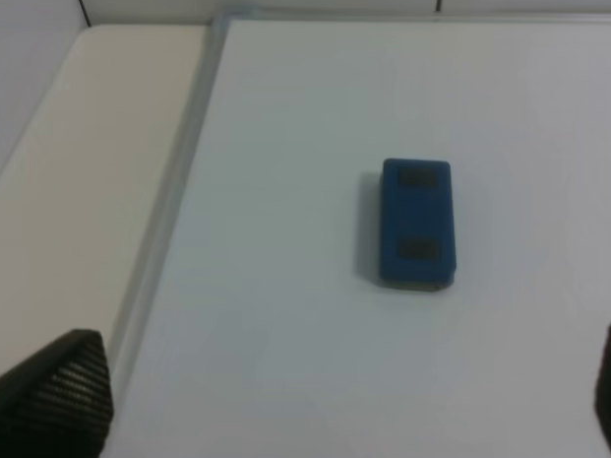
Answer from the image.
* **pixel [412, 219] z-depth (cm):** 45.6
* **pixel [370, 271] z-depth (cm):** 45.3
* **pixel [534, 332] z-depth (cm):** 41.7
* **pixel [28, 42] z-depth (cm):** 57.7
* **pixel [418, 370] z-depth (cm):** 40.6
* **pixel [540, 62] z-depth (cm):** 58.9
